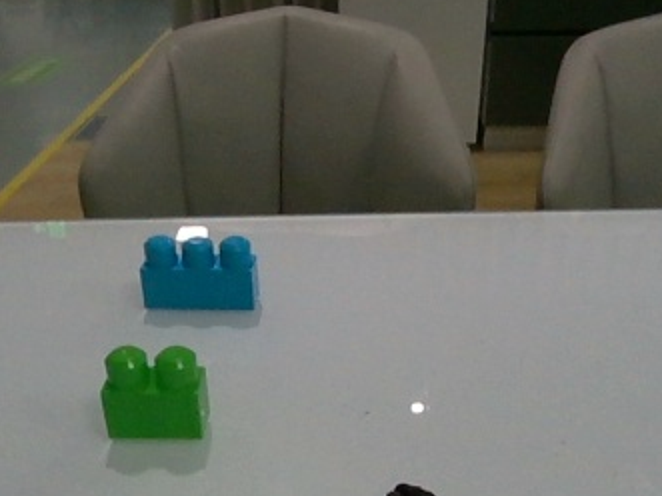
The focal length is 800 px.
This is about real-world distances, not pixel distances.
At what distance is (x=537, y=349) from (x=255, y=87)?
53.4cm

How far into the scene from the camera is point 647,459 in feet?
1.664

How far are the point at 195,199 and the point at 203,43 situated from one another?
0.190 m

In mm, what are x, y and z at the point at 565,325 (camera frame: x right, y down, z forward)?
(195, 65, 666)

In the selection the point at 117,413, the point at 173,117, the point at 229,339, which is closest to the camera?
the point at 117,413

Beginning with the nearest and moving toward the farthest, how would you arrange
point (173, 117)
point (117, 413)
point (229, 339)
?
point (117, 413) → point (229, 339) → point (173, 117)

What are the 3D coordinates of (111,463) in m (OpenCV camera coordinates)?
(-0.142, 0.139, 0.504)

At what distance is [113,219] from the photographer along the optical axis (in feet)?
3.146

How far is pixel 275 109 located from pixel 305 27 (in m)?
0.106

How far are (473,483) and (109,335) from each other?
1.069 ft

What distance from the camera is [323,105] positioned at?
999 millimetres

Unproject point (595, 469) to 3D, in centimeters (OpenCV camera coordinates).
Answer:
(16.8, 14.1, 50.0)

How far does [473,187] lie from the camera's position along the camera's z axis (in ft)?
3.126

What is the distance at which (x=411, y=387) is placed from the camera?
583 mm

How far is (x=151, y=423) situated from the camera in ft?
1.685

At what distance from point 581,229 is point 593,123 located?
20.6 cm

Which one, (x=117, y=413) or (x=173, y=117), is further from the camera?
(x=173, y=117)

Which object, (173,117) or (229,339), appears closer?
(229,339)

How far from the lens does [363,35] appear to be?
3.303 ft

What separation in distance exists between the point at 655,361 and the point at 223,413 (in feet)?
1.091

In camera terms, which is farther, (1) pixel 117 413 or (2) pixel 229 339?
(2) pixel 229 339

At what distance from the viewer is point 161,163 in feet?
3.247

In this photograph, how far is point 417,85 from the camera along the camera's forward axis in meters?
0.983
